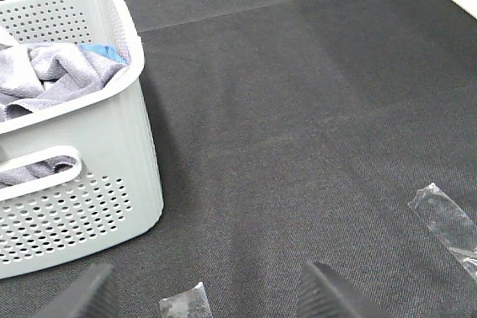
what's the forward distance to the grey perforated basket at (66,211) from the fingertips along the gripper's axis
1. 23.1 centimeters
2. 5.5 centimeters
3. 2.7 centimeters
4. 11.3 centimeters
1.
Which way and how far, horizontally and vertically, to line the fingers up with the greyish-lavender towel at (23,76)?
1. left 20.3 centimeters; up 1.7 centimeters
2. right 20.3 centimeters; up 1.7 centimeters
1.
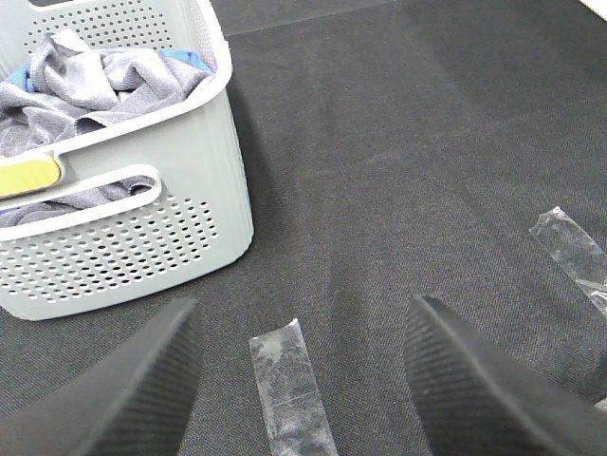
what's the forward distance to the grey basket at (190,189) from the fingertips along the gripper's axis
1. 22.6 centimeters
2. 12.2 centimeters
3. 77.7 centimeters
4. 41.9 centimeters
1.
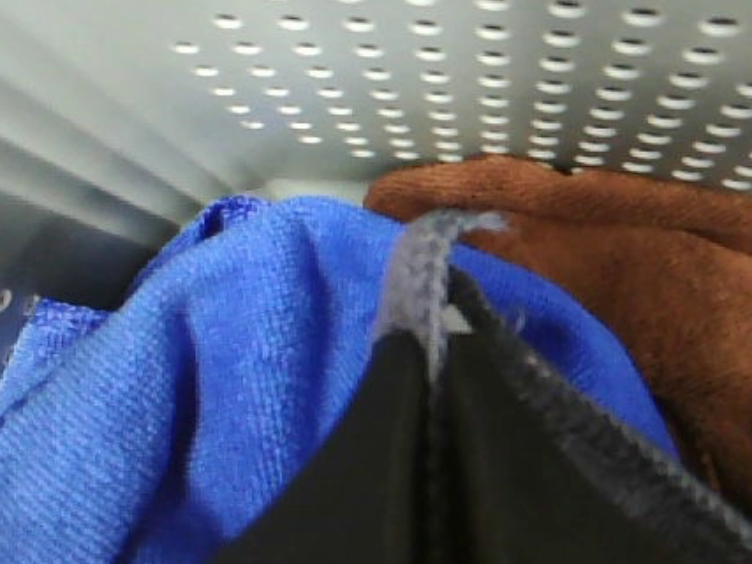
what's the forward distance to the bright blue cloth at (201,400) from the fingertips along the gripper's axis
1.7 centimeters.
